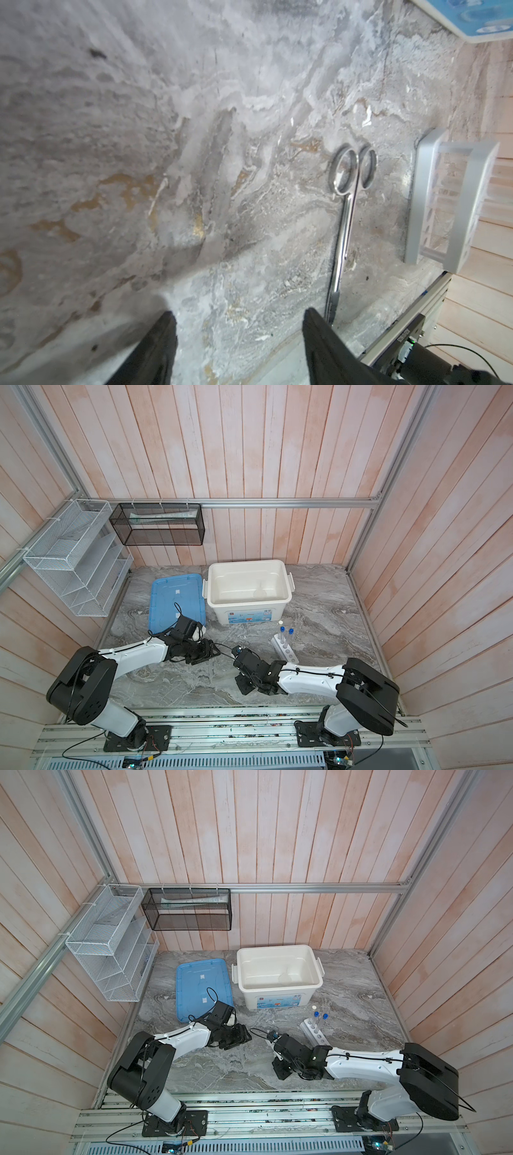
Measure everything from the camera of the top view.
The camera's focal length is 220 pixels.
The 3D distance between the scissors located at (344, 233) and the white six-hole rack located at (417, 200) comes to 134 mm.
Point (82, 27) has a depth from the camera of 57 mm.
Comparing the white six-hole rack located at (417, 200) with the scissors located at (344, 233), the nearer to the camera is the scissors.
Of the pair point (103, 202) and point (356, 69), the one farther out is point (356, 69).
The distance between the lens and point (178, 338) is 101 mm.
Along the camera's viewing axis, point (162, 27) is 70 mm out.
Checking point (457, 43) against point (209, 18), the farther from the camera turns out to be point (457, 43).
